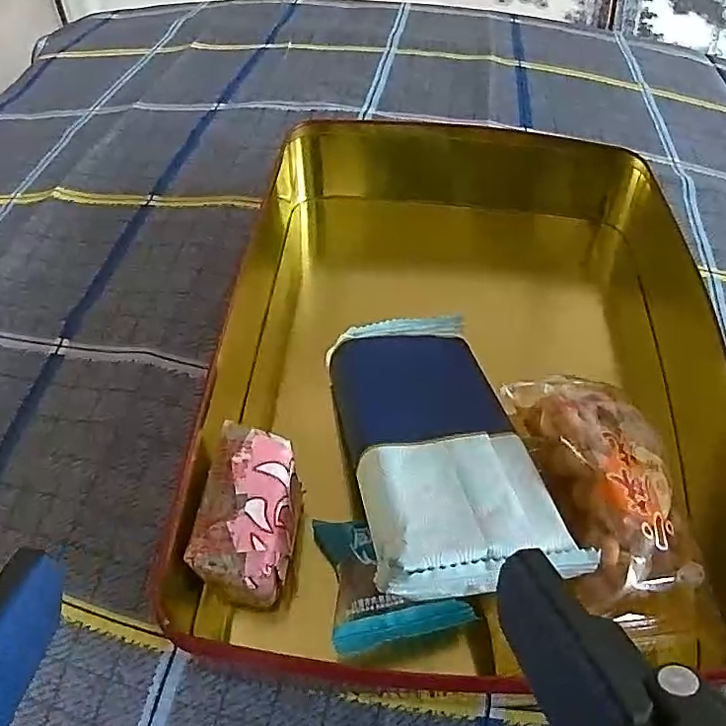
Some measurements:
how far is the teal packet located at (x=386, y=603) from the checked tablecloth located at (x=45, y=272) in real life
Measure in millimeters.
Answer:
Straight line: 240 mm.
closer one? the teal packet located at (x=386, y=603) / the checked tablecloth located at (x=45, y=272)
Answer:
The teal packet is closer.
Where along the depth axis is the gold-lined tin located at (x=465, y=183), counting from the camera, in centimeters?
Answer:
Around 28.0 cm.
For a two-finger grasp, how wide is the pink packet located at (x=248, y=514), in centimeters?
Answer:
3.0 cm, roughly.
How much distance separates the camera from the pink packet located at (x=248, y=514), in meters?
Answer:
That's 0.176 m.
